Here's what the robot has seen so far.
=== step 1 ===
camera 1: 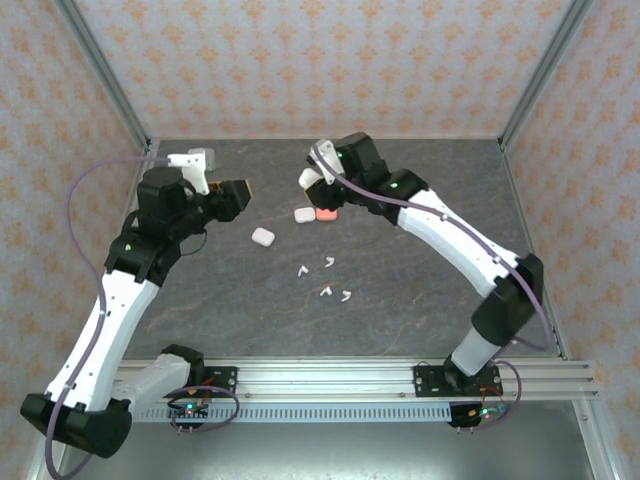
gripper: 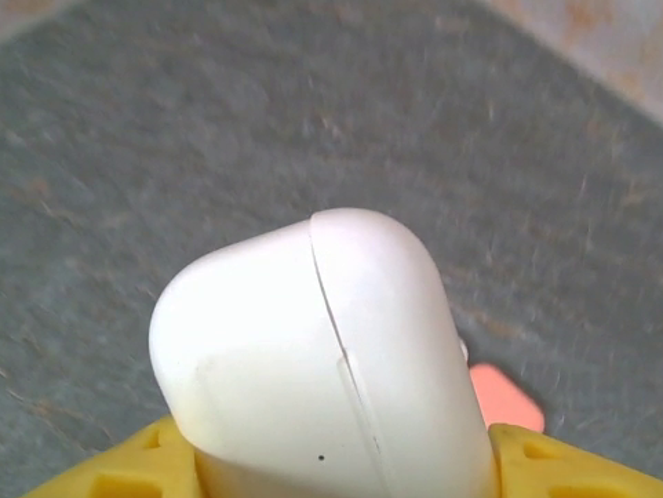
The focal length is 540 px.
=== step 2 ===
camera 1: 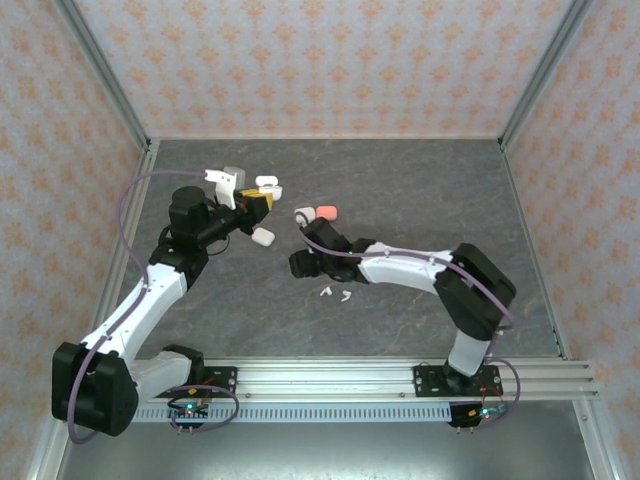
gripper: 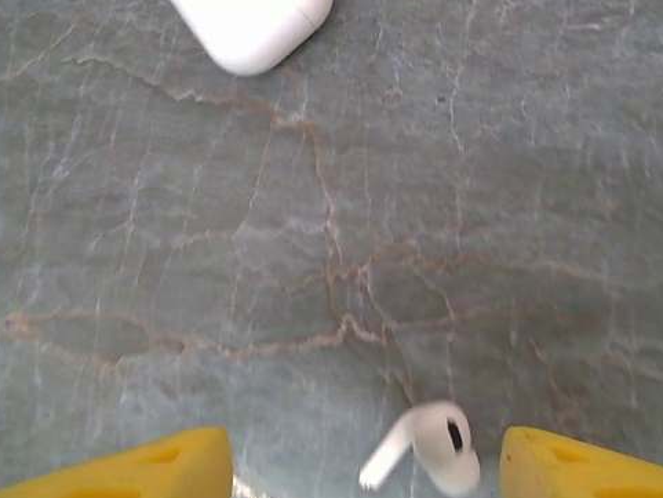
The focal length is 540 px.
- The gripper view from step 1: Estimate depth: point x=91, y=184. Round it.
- Looks like 0.45 m.
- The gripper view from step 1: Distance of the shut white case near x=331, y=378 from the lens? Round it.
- 0.07 m from the camera.
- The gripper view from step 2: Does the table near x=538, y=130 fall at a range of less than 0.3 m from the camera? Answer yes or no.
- yes
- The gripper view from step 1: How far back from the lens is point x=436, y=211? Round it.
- Point x=436, y=211 sits about 0.42 m away.
